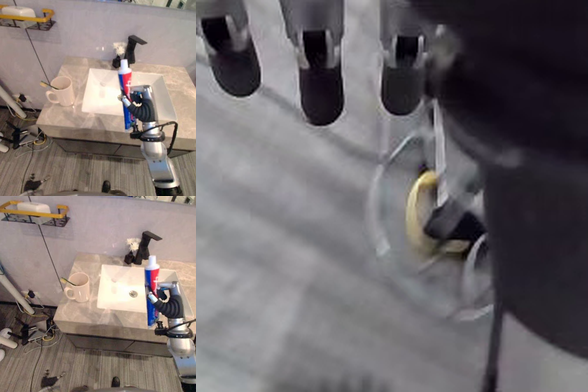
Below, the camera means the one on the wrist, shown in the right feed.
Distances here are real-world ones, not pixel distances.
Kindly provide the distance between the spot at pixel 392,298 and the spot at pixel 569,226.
~598 mm
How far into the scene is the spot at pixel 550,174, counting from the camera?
~82 mm
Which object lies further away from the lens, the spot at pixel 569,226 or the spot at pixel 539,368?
the spot at pixel 539,368
